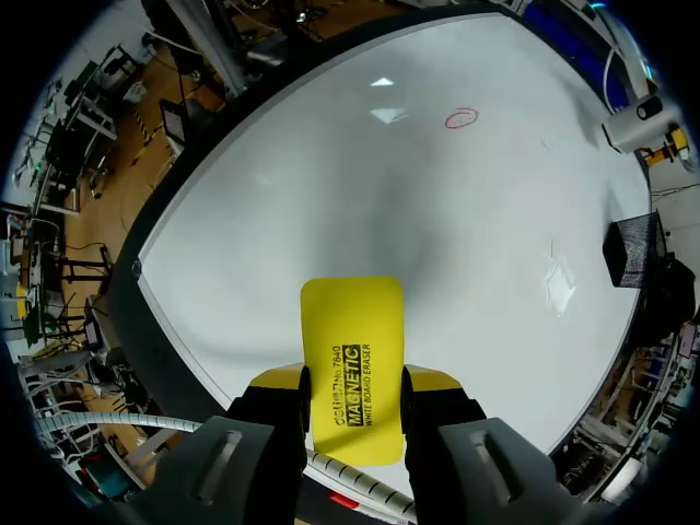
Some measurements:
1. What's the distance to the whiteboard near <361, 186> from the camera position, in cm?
17.8 centimeters
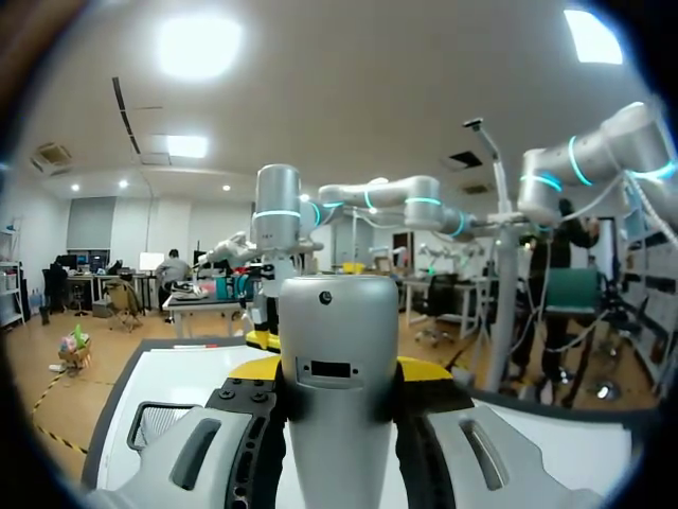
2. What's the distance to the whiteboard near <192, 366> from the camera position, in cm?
39.9 centimeters
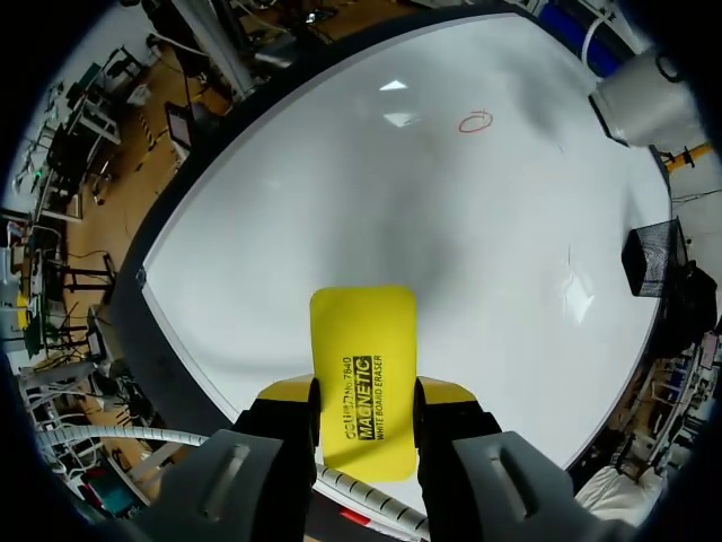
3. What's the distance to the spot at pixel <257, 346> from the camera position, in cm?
17.6 centimeters
